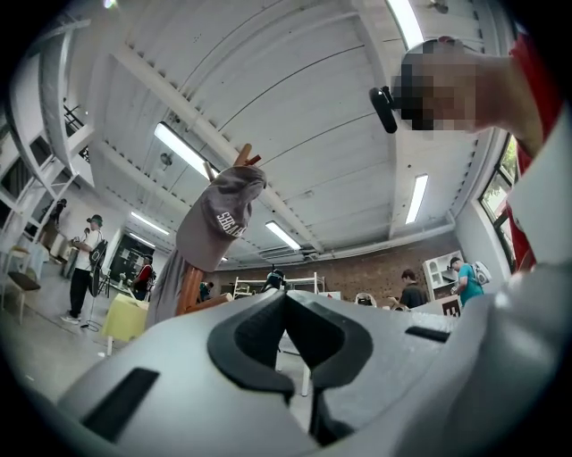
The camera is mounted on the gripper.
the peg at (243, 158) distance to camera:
0.44 m.
